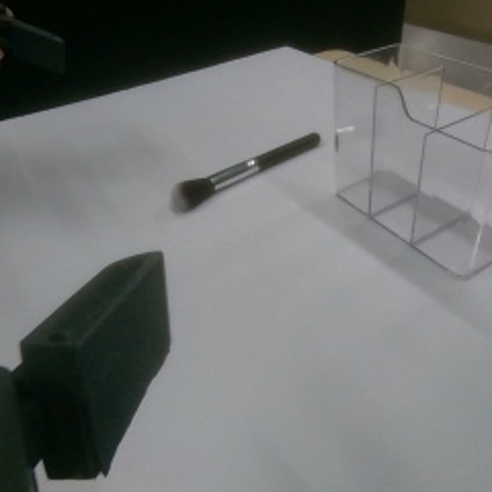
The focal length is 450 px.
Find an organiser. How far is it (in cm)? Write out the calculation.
Position in the image: (419, 173)
Opposite edges: (405, 241), (457, 60)
Span in pixels = sqrt((457 - 405)^2 + (241 - 60)^2) = 188 px
Actual span: about 11.8 cm
Depth = focal length * actual span / span in pixels = 450 * 11.8 / 188 = 28.2 cm
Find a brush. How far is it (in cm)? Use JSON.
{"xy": [193, 189], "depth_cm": 34.8}
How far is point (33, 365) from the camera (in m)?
0.063
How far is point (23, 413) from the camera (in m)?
0.062
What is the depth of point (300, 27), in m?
1.101
